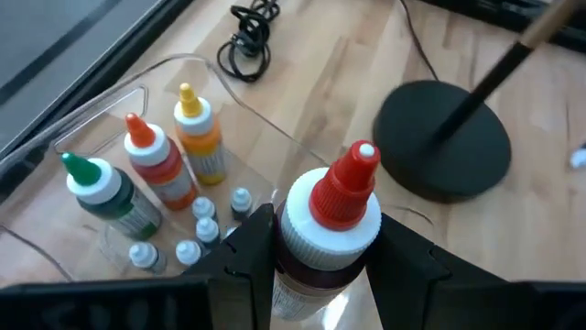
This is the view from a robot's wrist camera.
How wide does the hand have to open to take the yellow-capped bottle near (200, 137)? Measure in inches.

1.2 in or so.

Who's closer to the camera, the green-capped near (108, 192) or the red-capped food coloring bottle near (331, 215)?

The red-capped food coloring bottle, it seems.

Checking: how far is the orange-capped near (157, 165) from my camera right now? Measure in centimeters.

20.9 cm.

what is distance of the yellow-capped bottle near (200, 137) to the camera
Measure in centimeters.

That's 22.5 cm.

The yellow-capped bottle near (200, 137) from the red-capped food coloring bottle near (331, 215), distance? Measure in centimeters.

Best guess: 17.2 cm.

